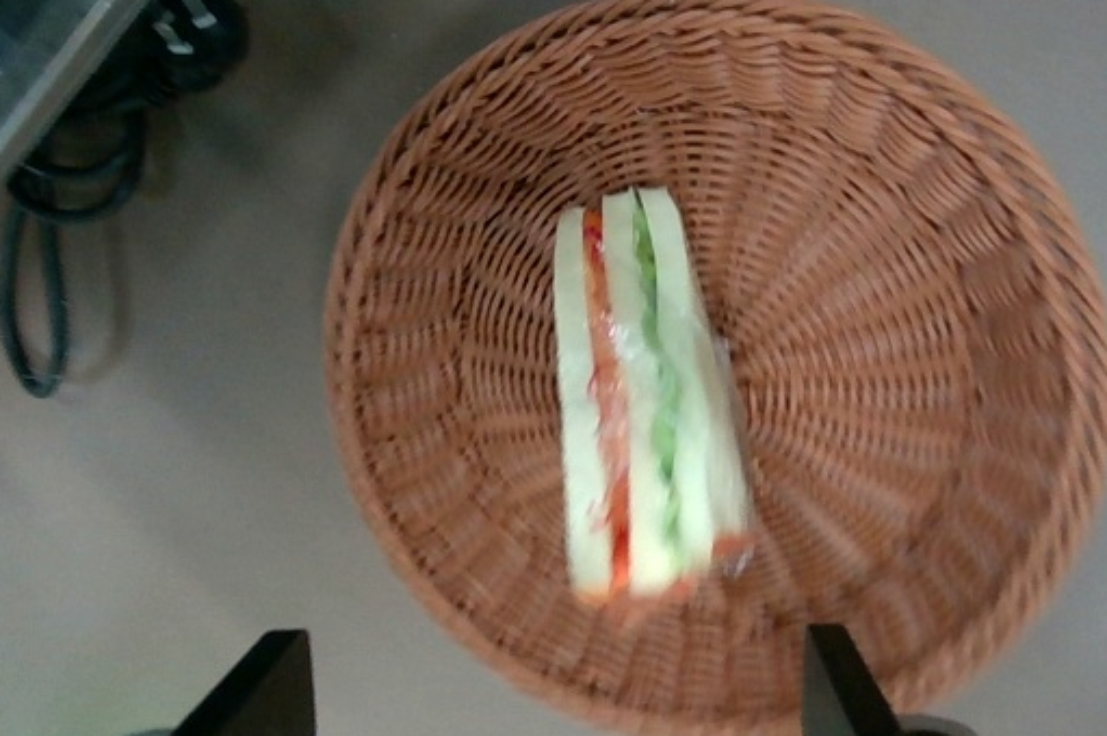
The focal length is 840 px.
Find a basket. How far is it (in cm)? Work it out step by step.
Pixel: (926, 306)
Opposite edges: (354, 490), (1082, 243)
Apparent span = sqrt((1082 - 354)^2 + (490 - 243)^2) = 769 px
Actual span: about 28.8 cm
Distance = focal length * actual span / apparent span = 840 * 28.8 / 769 = 31.5 cm
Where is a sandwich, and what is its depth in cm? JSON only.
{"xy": [648, 403], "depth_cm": 26.9}
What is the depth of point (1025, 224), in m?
0.27
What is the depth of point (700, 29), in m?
0.28
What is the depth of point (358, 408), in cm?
34.3
